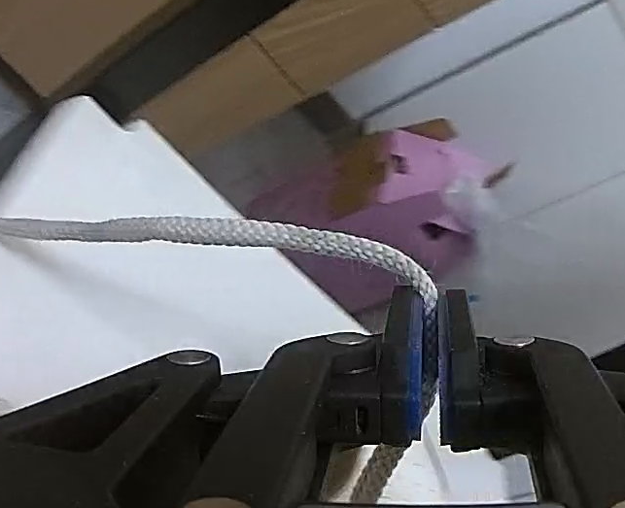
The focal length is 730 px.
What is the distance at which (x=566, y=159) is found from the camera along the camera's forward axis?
885 mm

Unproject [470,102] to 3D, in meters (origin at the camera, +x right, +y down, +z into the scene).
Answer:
(0.244, -0.233, 1.090)

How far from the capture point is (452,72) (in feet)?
3.81

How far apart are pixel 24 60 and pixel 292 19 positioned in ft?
0.95

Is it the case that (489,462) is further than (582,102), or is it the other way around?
(582,102)

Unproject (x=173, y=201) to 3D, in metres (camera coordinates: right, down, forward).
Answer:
(-0.058, -0.020, 0.298)

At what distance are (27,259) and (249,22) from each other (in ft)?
0.38

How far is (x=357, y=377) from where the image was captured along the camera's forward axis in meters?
0.11

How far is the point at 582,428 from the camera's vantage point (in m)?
0.08

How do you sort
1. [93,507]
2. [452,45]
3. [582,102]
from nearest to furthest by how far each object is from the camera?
[93,507] → [582,102] → [452,45]

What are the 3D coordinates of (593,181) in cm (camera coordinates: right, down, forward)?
(33.8, -8.3, 83.3)

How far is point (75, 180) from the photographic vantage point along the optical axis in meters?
0.26

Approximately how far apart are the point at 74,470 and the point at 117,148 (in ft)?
0.74

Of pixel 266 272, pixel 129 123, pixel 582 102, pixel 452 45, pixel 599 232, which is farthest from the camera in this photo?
pixel 452 45

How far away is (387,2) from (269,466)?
1.884ft

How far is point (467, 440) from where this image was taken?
0.350 feet

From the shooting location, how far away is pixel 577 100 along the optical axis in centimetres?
93.1

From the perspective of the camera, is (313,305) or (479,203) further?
(479,203)

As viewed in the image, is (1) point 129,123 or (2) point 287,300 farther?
(2) point 287,300

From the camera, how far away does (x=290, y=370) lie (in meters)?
0.10

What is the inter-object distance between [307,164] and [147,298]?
95.0 centimetres

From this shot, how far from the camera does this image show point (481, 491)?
0.41m

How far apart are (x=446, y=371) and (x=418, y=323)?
0.062 ft
